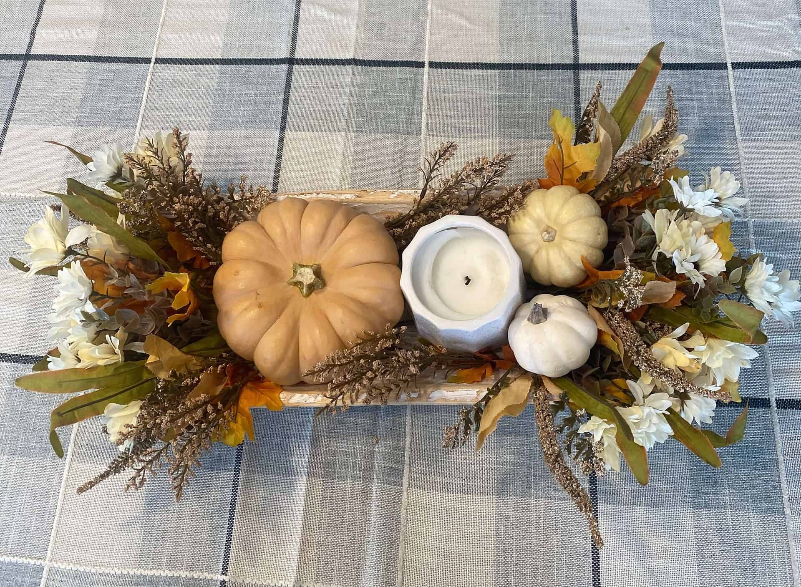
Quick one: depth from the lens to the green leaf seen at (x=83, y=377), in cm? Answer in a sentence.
The green leaf seen at (x=83, y=377) is at a depth of 50.3 centimetres.
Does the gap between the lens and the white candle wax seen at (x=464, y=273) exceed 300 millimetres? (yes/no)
yes
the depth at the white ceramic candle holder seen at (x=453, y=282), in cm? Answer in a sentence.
In this image, the depth of the white ceramic candle holder seen at (x=453, y=282) is roughly 55.3 centimetres.
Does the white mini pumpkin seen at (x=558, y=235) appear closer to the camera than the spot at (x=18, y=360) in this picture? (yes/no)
yes
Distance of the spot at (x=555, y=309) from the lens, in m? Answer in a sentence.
Measured from the camera, the spot at (x=555, y=309) is 0.518 metres away.
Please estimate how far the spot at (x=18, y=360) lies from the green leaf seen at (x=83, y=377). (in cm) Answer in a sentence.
A straight line from the spot at (x=18, y=360) to the green leaf seen at (x=83, y=377) would be 24.3 centimetres long.
